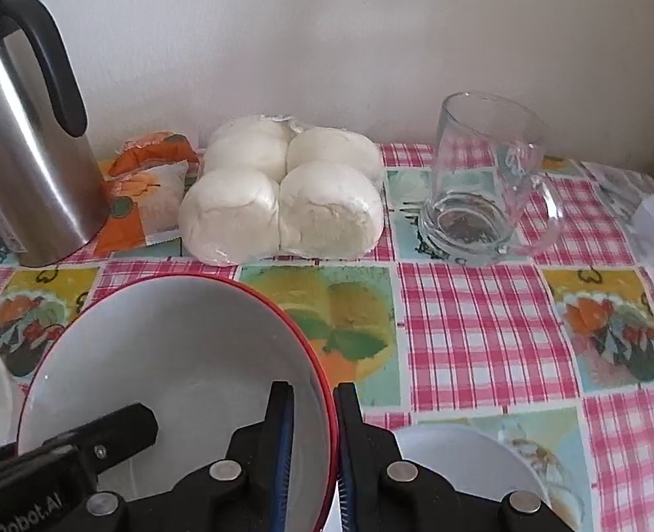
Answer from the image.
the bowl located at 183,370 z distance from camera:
15.6 centimetres.
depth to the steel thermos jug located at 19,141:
24.3 centimetres.
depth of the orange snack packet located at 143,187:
31.6 centimetres.
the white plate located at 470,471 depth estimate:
16.5 centimetres.
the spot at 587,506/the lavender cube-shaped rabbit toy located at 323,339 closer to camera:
Not in frame.
